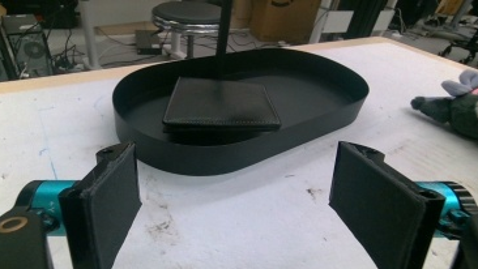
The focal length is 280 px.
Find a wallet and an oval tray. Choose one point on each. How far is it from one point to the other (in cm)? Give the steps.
Wallet: pixel (213, 105), depth ≈ 25.9 cm
Oval tray: pixel (316, 90), depth ≈ 37.1 cm
Offset across the image ≈ 14.2 cm
Depth offset = 37.1 − 25.9 = 11.2 cm
Total distance = √(offset across the image² + depth offset²) = √(14.2² + 11.2²) = 18.1 cm
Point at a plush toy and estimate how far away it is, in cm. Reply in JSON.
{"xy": [459, 110], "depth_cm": 30.6}
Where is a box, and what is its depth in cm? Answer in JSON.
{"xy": [284, 17], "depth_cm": 241.8}
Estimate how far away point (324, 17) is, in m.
2.016
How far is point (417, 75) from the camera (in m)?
0.456
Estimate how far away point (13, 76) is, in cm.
123.8
